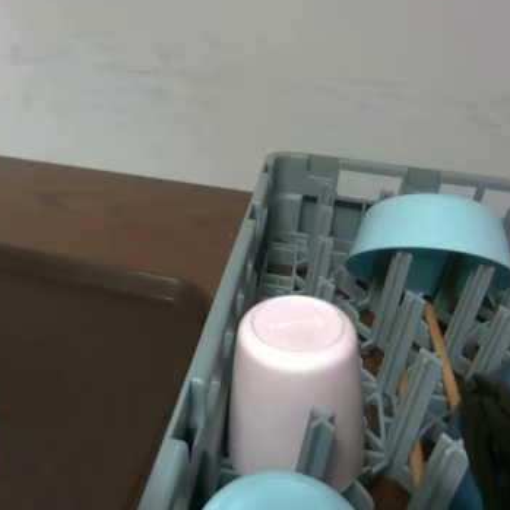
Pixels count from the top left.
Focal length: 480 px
gripper approach distance the rack at x=228, y=342	12.7 cm.
side shift to align with the rack at x=228, y=342	Right 0.6 cm.
